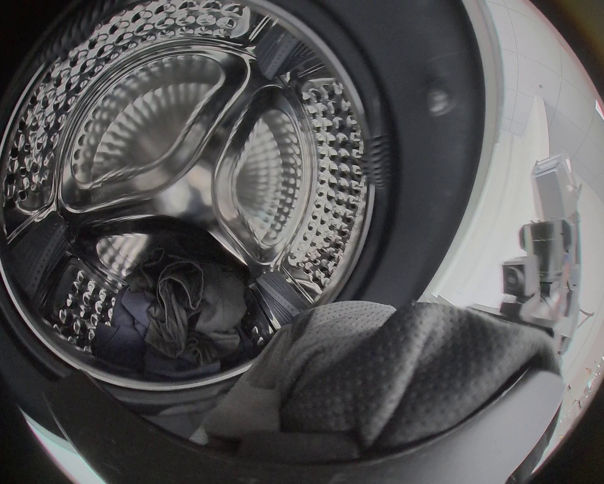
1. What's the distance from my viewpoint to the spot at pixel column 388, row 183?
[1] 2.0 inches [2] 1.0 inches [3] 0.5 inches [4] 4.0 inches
4
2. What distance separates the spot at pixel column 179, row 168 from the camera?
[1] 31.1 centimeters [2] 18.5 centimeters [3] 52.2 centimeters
2
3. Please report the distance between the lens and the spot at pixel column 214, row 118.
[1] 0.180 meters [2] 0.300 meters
1
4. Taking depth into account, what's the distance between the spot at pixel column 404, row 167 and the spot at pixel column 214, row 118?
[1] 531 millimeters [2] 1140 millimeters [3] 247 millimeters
3
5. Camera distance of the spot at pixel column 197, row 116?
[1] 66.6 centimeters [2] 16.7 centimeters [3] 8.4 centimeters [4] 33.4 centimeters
2
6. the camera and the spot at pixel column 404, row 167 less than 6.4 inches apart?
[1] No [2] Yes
2
